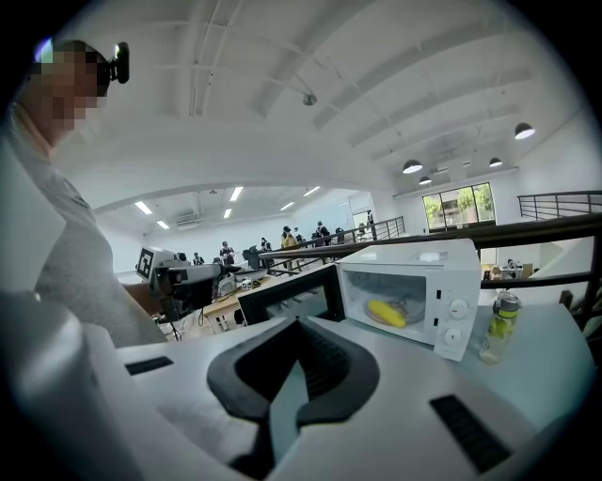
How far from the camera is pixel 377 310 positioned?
1.360 ft

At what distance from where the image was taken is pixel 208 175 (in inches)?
66.48

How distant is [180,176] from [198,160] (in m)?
0.37

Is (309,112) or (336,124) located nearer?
(309,112)

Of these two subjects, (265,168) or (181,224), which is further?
(181,224)

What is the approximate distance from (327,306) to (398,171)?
672.4 cm

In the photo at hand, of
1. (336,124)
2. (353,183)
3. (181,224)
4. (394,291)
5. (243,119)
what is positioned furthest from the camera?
(181,224)

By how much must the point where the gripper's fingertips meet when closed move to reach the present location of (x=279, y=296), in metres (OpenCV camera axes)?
(-0.057, 0.118, 0.329)

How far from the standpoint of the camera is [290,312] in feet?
1.49

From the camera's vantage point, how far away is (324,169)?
9.876ft

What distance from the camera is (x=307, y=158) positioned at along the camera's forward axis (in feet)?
9.12

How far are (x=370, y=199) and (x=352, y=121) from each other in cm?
255.2

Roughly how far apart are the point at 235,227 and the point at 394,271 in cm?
595.1

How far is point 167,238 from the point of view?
421.4 centimetres

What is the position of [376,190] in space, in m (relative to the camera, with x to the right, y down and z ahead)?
(2.694, -1.859, 4.481)

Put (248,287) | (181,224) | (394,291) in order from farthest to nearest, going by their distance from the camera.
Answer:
(181,224) → (248,287) → (394,291)

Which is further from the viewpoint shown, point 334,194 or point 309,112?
point 334,194

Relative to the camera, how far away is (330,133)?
3.06 meters

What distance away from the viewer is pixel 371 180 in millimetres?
4124

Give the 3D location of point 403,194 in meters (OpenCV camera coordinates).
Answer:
(4.549, -2.110, 5.246)

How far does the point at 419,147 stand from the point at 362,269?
18.775ft

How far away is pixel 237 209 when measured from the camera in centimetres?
550.6

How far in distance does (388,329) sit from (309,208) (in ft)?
18.87

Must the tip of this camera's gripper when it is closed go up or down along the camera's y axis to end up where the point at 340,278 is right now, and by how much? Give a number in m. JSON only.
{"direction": "down", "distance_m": 0.077}

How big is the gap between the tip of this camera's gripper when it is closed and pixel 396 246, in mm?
500

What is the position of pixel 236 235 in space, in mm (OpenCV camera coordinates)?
(-2567, -311, 5472)

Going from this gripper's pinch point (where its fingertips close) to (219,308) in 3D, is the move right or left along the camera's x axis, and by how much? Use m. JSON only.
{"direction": "left", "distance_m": 0.616}
